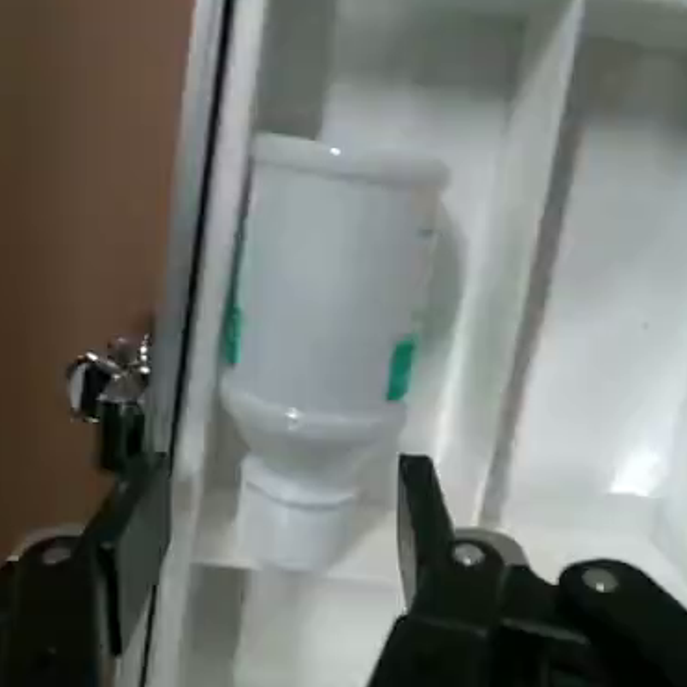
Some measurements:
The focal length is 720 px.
From the viewpoint of this photo, the hydrogen peroxide is 151 millimeters away.
To fit around the hydrogen peroxide, the fingers should spread 42 millimeters.
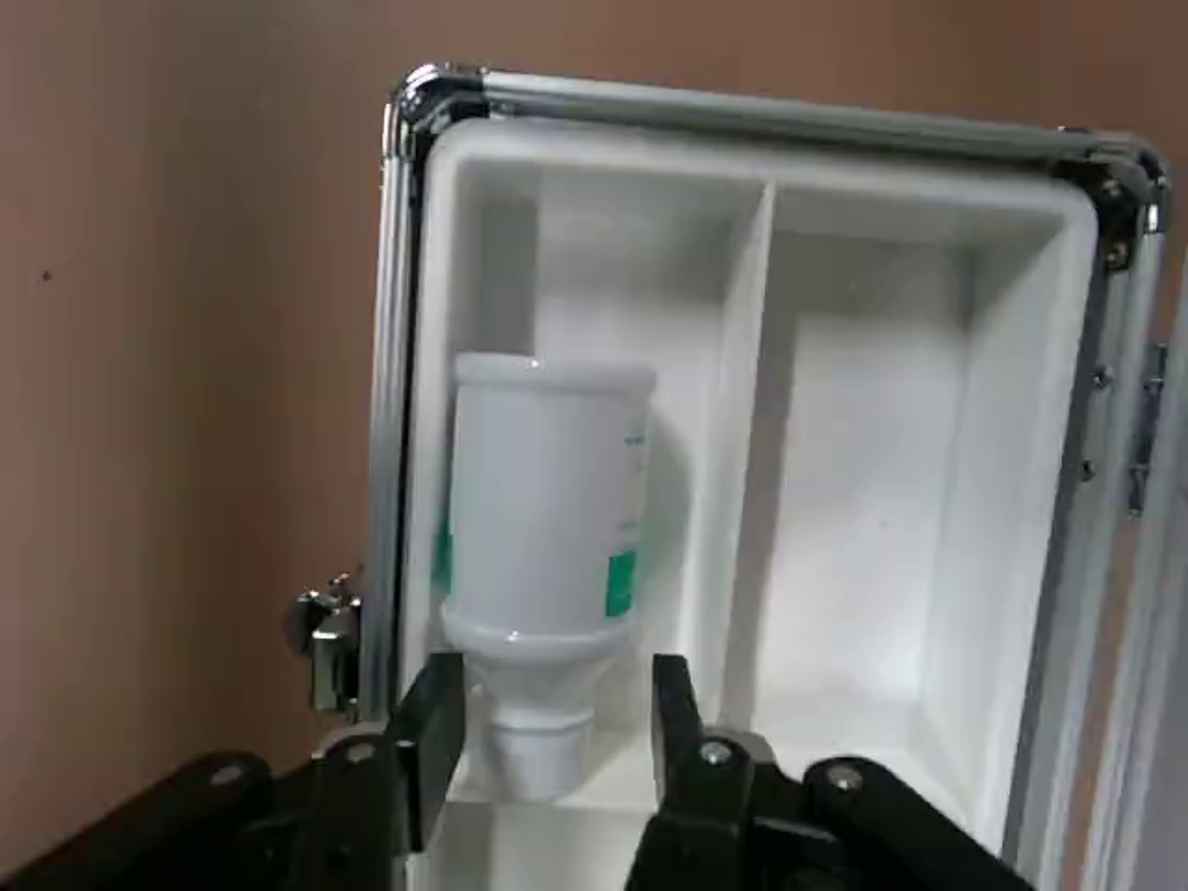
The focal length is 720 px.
From the viewpoint of this photo, the hydrogen peroxide bottle is 148 millimeters away.
To fit around the hydrogen peroxide bottle, the fingers should spread 42 millimeters.
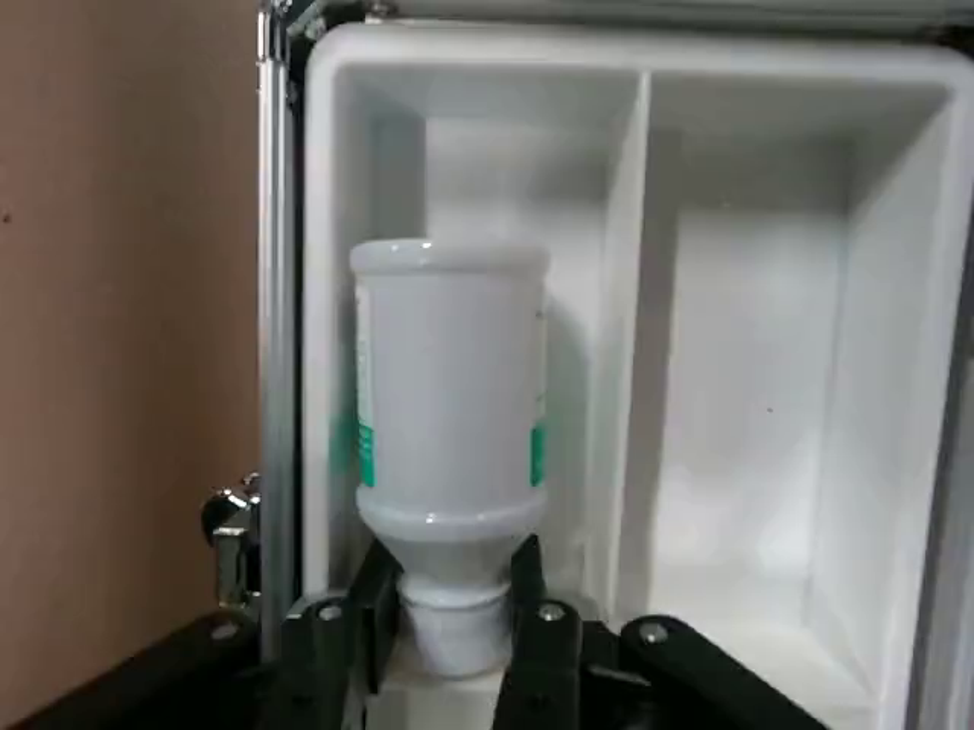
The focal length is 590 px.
From the viewpoint of this photo, the hydrogen peroxide is 119 millimeters away.
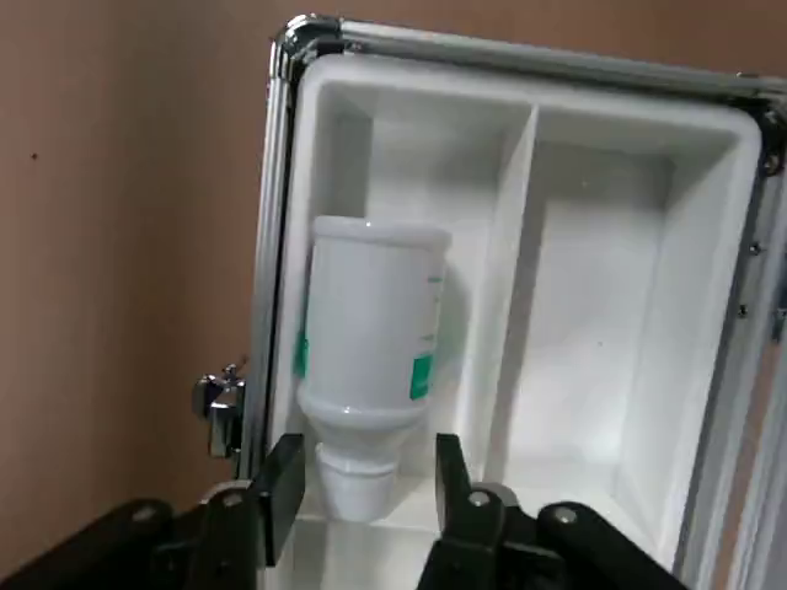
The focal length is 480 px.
From the viewpoint of this photo, the peroxide is 143 millimeters away.
